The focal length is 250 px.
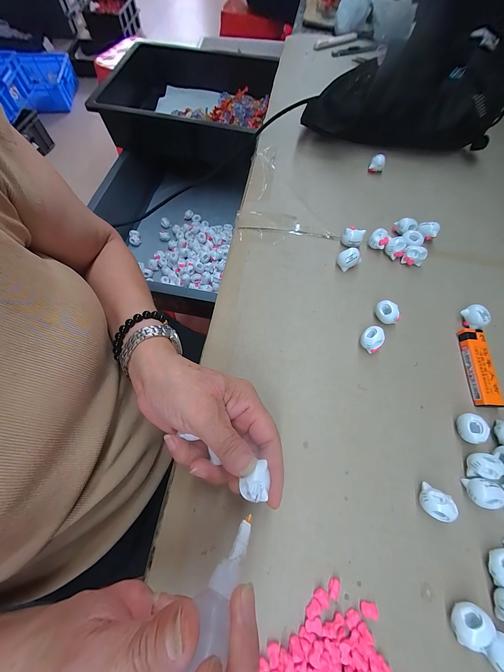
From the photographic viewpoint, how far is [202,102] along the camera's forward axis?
632mm

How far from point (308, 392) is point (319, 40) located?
0.751 meters

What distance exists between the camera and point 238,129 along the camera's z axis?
501 mm

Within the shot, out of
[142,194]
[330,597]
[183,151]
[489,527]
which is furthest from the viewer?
[142,194]

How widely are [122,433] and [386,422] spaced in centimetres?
26.6

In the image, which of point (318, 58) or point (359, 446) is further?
point (318, 58)

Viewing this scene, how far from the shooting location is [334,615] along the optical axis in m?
0.183

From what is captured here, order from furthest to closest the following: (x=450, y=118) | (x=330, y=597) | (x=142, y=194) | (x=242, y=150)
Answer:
(x=142, y=194), (x=242, y=150), (x=450, y=118), (x=330, y=597)

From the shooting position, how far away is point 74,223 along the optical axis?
0.241 metres

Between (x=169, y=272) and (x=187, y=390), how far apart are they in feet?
1.563

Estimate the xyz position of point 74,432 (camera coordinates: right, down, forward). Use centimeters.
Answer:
(-14.3, 7.8, 20.1)

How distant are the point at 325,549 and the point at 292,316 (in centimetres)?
21.0

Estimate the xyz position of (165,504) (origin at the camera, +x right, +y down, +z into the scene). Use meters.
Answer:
(-0.077, 0.150, 0.223)

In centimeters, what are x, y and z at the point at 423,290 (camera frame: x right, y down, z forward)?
(20.5, -5.5, 29.9)

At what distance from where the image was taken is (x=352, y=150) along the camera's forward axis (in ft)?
1.355

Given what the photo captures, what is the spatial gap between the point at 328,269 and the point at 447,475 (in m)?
0.239

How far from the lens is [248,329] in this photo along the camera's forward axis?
27.9 cm

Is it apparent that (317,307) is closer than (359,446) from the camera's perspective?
No

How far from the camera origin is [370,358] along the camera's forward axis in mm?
266

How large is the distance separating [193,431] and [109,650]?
0.100 meters

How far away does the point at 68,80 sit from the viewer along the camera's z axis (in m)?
1.509

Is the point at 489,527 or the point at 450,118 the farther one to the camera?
the point at 450,118

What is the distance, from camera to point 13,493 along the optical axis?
16.4 centimetres
